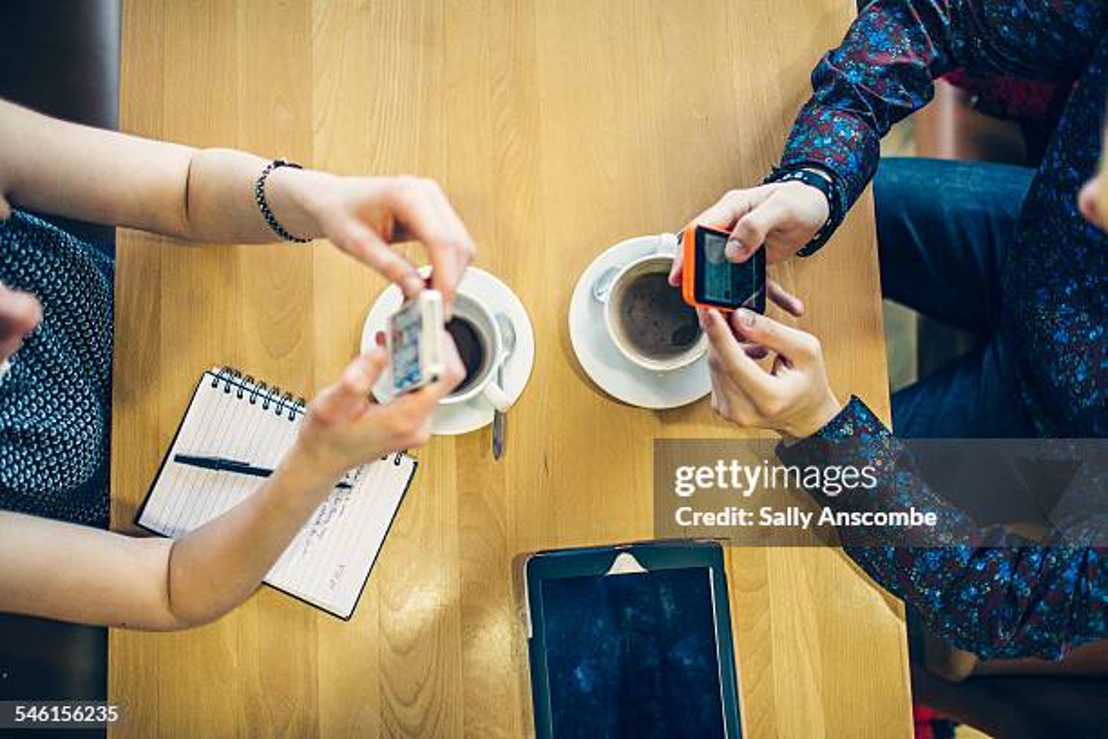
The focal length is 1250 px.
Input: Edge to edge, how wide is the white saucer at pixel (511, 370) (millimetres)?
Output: 149 mm wide.
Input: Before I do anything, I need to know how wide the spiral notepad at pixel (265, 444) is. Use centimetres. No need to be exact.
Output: roughly 16 cm
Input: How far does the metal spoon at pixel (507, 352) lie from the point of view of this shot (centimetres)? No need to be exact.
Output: It's roughly 109 cm from the lens.
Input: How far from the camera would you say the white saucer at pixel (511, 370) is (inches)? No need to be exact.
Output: Somewhere near 43 in.
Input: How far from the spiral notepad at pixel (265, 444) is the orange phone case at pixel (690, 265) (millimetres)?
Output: About 400 mm apart.
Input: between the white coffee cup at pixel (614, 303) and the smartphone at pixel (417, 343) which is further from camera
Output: The white coffee cup is further away.
